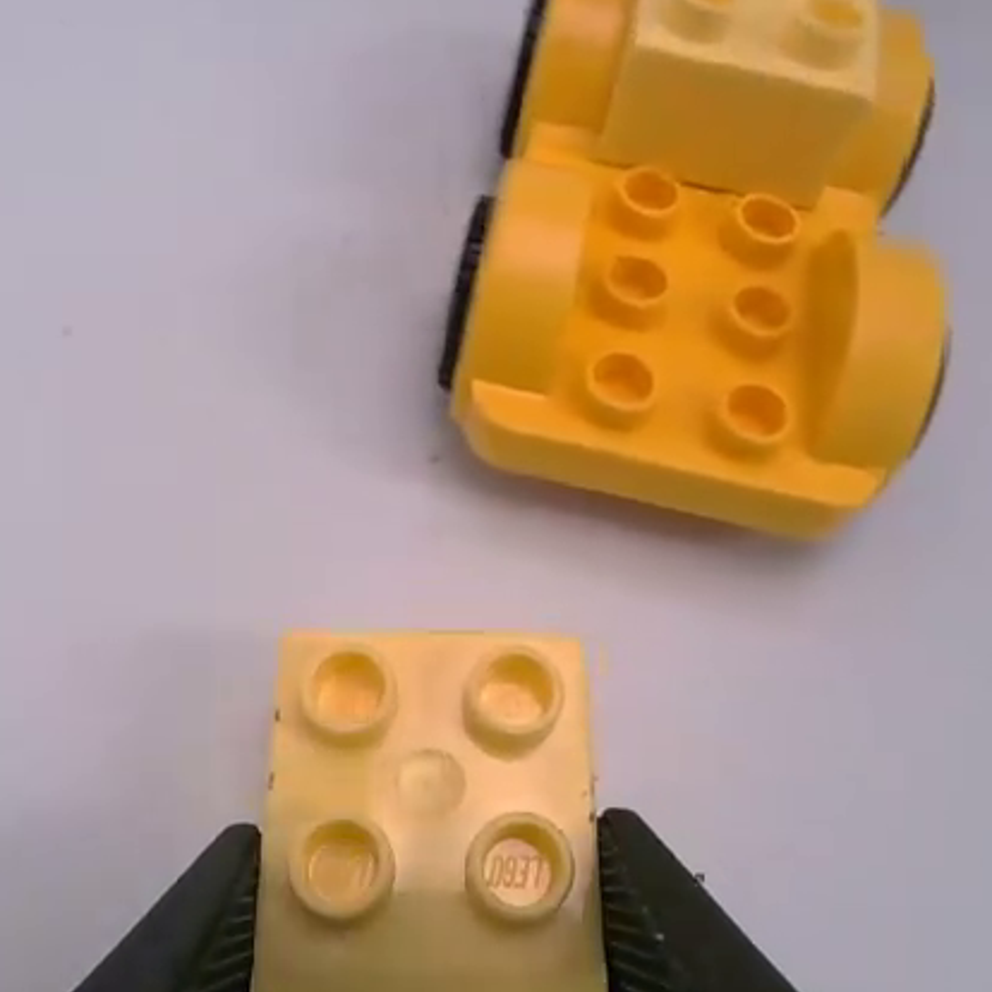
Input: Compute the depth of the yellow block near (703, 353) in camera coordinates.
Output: Approximately 4.7 inches.
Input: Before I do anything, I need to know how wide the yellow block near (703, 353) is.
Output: Approximately 2.2 inches.
